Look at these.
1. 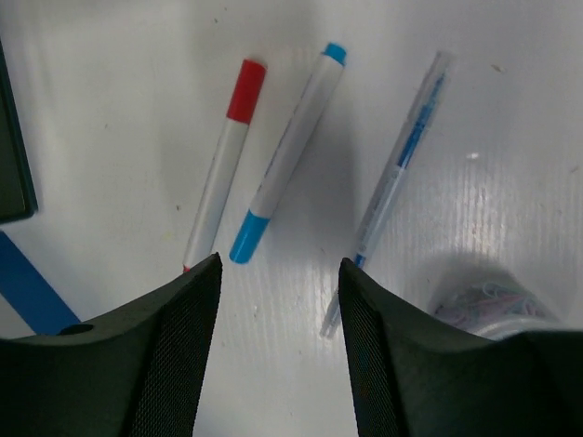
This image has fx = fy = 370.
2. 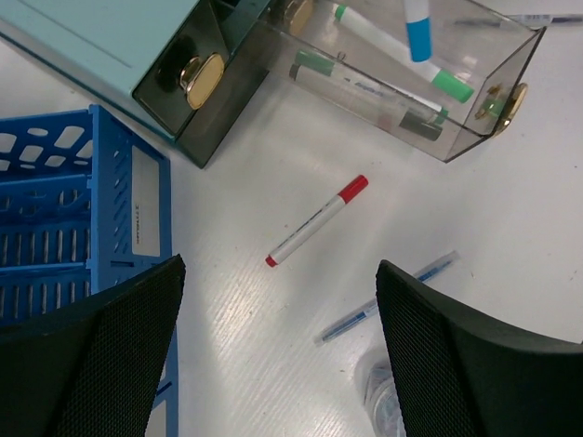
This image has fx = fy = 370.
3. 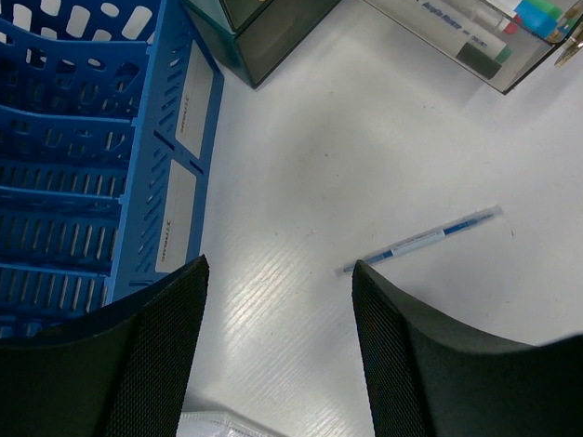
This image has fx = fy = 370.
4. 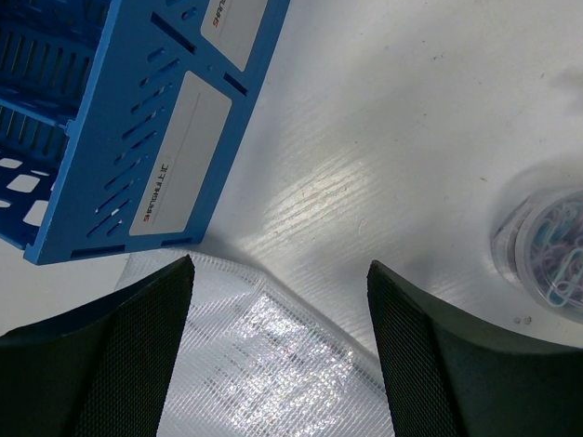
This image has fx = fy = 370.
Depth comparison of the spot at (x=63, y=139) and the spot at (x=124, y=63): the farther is the spot at (x=63, y=139).
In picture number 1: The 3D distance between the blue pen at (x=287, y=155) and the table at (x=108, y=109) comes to 11.1 centimeters.
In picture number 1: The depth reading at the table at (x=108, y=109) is 21.1 centimeters.
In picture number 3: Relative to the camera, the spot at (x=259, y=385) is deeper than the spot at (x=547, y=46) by 11.0 centimeters.
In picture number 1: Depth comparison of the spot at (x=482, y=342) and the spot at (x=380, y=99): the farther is the spot at (x=380, y=99).
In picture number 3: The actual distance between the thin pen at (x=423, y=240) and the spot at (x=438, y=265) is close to 2.5 centimeters.
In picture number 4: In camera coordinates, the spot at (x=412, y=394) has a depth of 9.1 centimeters.
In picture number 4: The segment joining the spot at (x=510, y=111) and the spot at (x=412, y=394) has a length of 18.1 centimeters.
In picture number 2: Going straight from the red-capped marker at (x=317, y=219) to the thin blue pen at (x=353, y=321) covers 9.9 centimeters.
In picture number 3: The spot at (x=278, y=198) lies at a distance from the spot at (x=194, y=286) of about 21.8 centimeters.
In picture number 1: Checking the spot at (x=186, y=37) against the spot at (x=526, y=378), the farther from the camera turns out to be the spot at (x=186, y=37).
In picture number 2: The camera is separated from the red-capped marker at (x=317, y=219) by 34.5 centimeters.
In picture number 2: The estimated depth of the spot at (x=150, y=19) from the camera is 22.0 centimeters.
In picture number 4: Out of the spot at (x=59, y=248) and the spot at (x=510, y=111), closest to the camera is the spot at (x=59, y=248).
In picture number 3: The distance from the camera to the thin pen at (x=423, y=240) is 32.2 centimeters.
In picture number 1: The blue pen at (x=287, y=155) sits 19.2 centimeters from the camera.
